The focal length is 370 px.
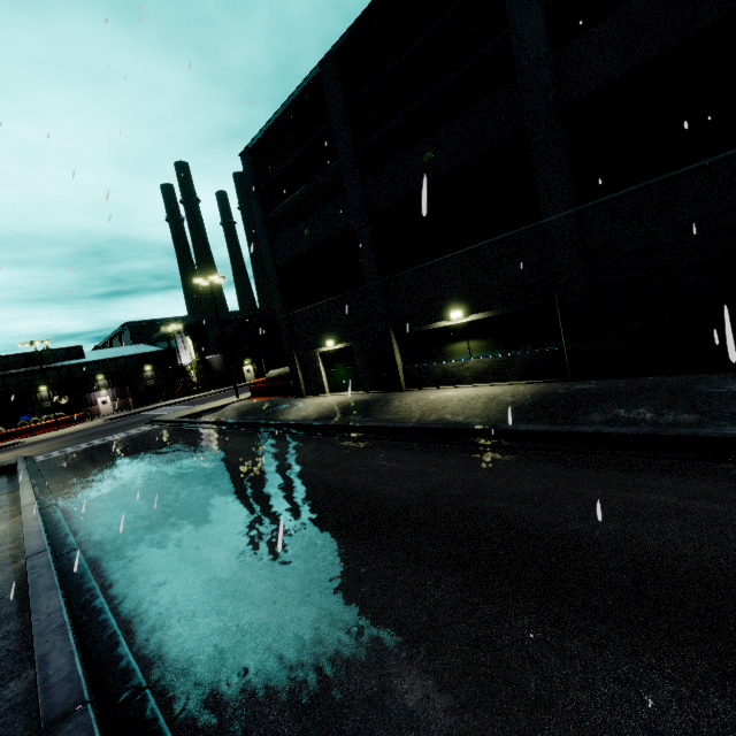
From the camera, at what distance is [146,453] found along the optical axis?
15836mm

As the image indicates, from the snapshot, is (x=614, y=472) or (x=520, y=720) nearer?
(x=520, y=720)

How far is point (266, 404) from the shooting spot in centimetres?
2403

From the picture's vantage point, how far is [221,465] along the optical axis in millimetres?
11211

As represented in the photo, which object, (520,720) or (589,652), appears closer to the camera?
(520,720)

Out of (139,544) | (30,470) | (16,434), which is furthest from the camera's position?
(16,434)

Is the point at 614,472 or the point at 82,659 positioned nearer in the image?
the point at 82,659

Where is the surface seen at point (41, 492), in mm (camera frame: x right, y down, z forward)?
(-10963, 4196, 12375)

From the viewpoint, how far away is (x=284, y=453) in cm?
1096

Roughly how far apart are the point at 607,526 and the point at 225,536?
5763 millimetres

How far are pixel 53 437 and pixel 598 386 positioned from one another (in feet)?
143

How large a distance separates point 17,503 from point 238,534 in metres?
11.5

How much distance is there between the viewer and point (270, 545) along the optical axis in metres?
5.71

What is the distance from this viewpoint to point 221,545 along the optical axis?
19.9 ft

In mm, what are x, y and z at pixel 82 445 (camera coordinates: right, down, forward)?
(-18286, 4967, 23547)

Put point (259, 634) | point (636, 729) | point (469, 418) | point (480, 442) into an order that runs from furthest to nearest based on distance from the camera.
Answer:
point (469, 418), point (480, 442), point (259, 634), point (636, 729)

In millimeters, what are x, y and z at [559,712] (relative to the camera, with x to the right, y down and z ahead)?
(1329, 2391, 2555)

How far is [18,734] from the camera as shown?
3.54 meters

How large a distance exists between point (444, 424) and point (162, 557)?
6436mm

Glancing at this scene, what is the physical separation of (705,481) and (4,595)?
11.2m

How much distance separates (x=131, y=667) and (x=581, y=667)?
419 centimetres

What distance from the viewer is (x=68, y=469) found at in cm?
1602

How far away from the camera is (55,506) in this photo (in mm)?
10305
